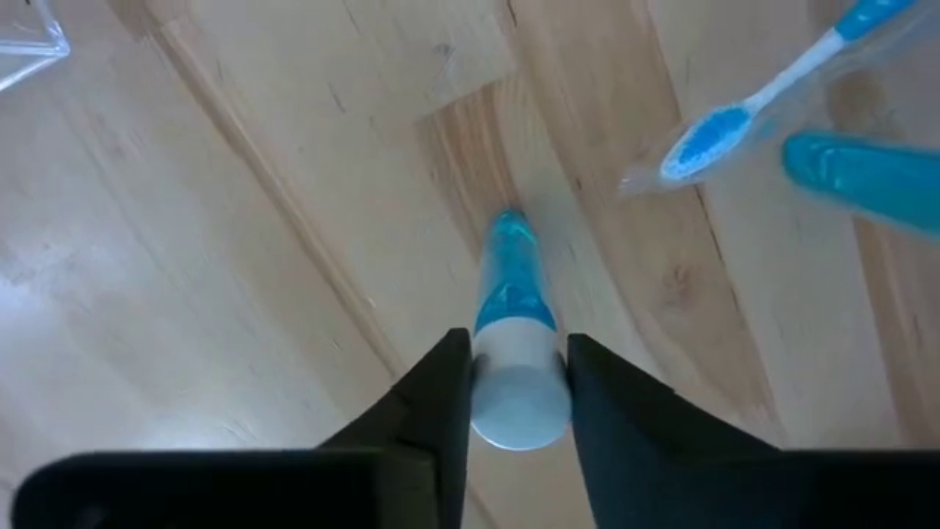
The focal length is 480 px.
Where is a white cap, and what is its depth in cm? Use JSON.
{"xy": [517, 388], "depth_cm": 9.2}
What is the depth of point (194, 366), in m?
0.219
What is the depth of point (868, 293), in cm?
19.5
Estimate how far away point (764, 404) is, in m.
0.214
